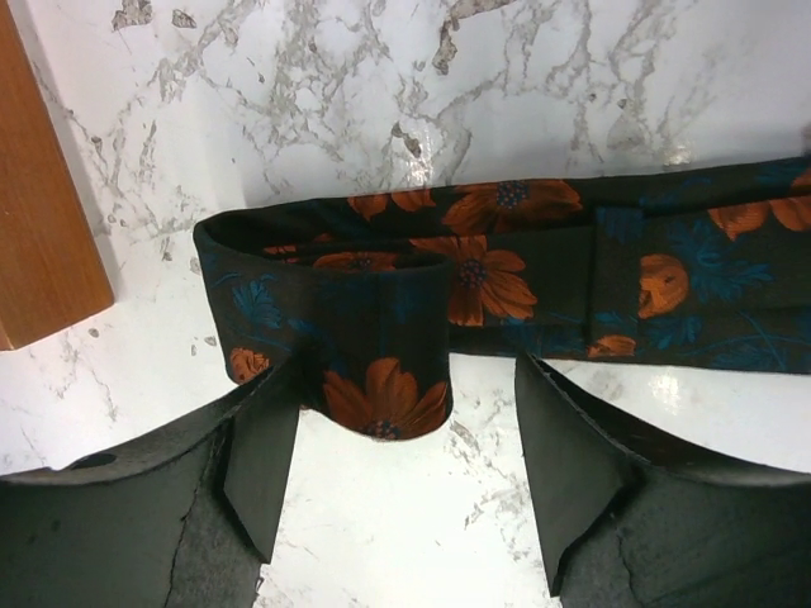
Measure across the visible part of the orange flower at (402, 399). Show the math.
Physical size: about 3.5 cm
Edges: (326, 399), (445, 399)
Apparent size = 445 - 326 = 119 px
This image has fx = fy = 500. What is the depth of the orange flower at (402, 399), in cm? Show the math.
Depth = focal length * physical size / apparent size = 500 * 3.5 / 119 = 14.7 cm
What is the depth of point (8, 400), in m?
0.267
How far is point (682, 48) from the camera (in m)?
0.138
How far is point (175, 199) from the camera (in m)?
0.195
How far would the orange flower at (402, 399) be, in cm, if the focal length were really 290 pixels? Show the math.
Depth = focal length * physical size / apparent size = 290 * 3.5 / 119 = 8.5 cm
